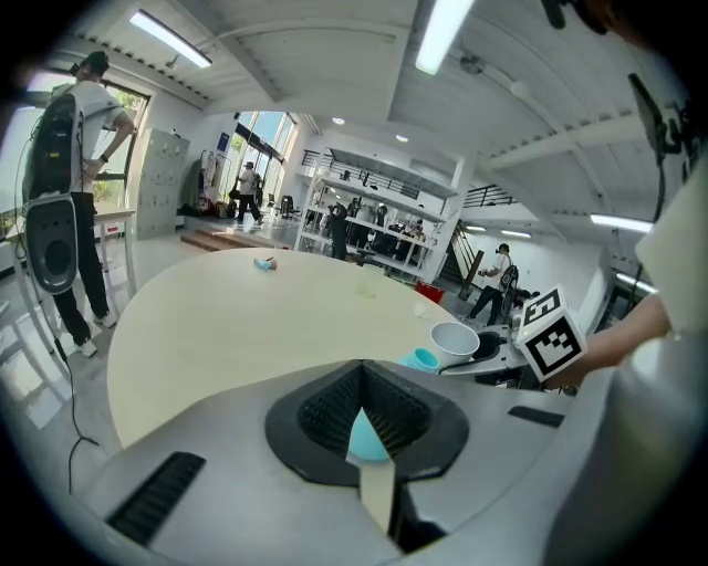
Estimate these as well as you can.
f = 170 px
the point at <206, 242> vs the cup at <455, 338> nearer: cup at <455, 338>
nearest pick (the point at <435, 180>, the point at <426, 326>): point at <426, 326>
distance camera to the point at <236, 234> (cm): 264.1
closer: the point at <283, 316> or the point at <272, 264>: point at <283, 316>
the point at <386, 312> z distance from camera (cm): 51.0
